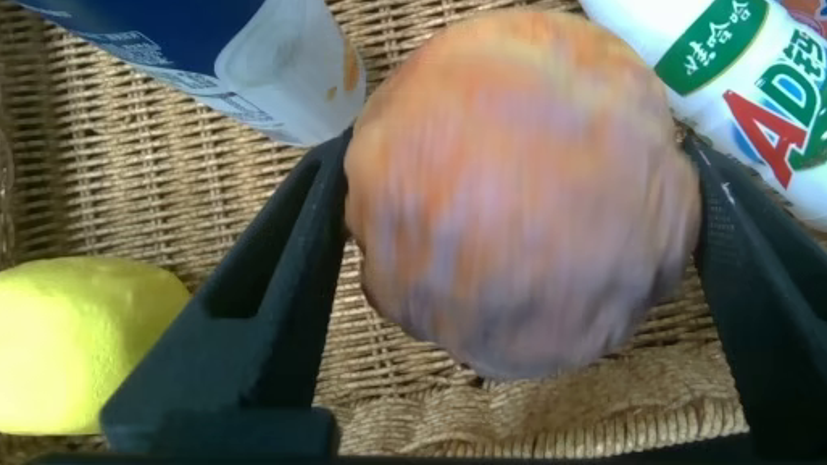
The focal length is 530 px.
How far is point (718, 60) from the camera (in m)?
0.174
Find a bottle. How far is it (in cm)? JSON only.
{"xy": [771, 94], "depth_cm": 17.2}
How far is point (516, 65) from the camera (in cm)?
9.3
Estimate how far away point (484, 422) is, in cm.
17.4
